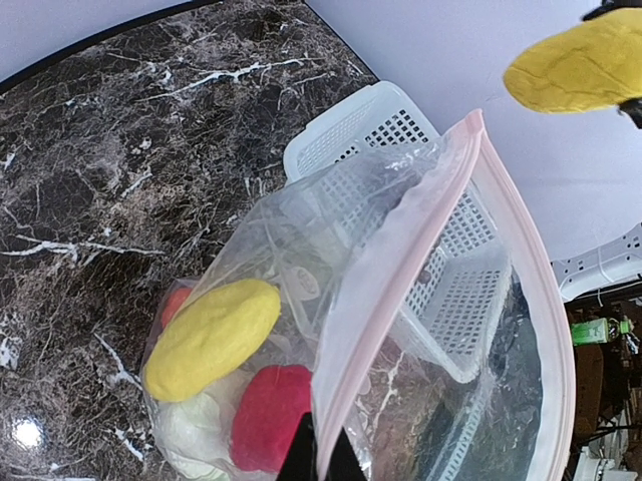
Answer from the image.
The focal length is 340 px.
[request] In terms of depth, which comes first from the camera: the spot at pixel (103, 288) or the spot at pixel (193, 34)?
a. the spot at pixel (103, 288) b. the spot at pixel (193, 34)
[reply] a.
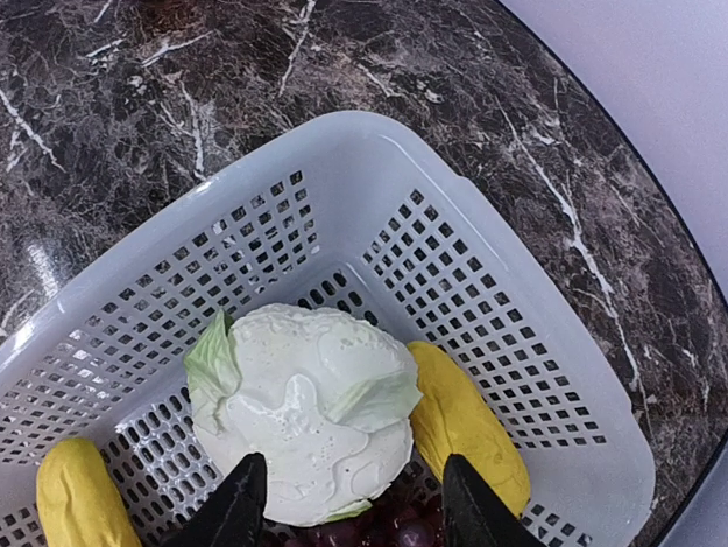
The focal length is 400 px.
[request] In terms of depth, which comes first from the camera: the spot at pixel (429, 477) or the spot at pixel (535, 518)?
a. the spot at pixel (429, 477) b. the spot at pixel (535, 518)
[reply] b.
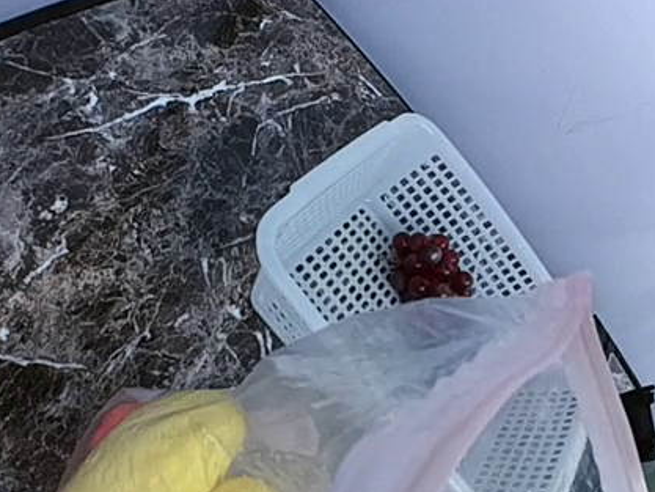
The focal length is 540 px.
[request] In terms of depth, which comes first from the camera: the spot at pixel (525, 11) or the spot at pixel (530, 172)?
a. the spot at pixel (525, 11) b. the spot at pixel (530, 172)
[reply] a.
